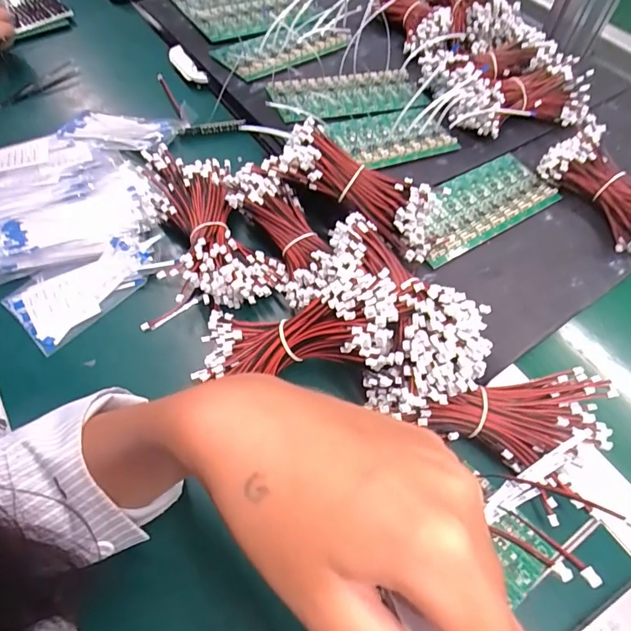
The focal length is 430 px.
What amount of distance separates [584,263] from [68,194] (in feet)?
1.786

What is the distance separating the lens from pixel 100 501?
23.2 cm

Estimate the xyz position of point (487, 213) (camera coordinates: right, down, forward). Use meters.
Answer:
(0.184, -0.109, 0.462)

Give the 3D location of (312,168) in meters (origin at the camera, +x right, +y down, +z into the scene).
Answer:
(-0.003, -0.133, 0.392)

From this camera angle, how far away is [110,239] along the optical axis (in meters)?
0.426

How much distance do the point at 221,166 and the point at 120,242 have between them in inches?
5.14

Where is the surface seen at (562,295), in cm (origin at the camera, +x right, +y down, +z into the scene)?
(24.3, -2.0, 42.5)

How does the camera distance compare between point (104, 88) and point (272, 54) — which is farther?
point (104, 88)

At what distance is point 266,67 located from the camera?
555 millimetres

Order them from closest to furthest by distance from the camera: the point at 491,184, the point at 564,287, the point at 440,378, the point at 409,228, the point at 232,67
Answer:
the point at 440,378
the point at 409,228
the point at 564,287
the point at 491,184
the point at 232,67

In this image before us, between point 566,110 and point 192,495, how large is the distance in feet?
1.953

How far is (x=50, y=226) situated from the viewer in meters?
0.426

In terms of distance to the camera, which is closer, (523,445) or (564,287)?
(523,445)

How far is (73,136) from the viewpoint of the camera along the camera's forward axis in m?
0.510

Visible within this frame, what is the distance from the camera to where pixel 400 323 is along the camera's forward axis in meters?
0.326

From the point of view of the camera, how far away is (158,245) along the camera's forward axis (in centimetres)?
43.1

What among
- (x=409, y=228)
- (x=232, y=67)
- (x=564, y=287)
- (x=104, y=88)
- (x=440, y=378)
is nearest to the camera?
(x=440, y=378)

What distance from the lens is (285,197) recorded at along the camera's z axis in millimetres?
417

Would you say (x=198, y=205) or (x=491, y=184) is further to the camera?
(x=491, y=184)

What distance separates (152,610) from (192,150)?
0.464 meters

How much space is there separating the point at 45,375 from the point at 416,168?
16.74 inches

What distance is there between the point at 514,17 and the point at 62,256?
23.83 inches

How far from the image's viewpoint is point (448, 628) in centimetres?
10.4
